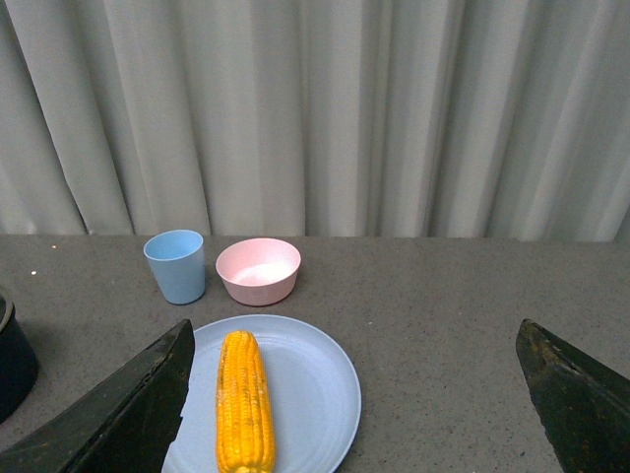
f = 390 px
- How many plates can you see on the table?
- One
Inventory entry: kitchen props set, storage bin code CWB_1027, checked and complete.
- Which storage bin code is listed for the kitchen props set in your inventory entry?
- CWB_1027
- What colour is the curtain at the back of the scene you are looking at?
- Light grey
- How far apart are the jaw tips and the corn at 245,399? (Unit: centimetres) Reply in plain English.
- 28.8 centimeters in a straight line.
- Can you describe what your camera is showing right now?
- A corn cob rests on a pale plate on a dark table, with a blue cup and a pink bowl behind it, a dark object at the left edge, a grey curtain at the back and dark gripper fingers on either side.
